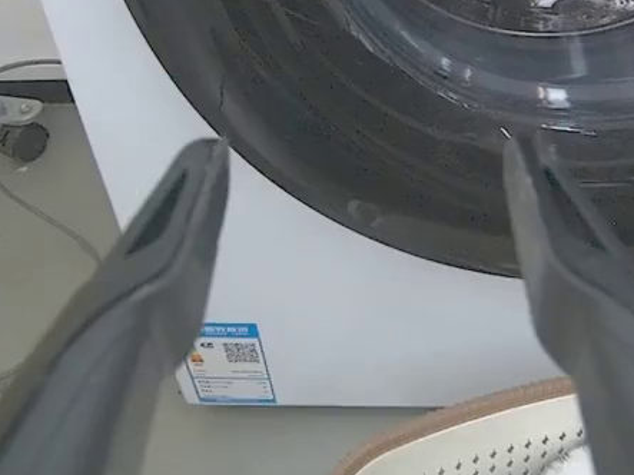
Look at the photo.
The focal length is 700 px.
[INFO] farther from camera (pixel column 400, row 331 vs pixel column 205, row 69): Pixel column 400, row 331
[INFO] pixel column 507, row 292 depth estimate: 492 mm
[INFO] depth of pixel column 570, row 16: 389 mm
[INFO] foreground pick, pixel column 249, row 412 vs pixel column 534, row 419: Pixel column 534, row 419
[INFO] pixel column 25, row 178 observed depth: 986 mm
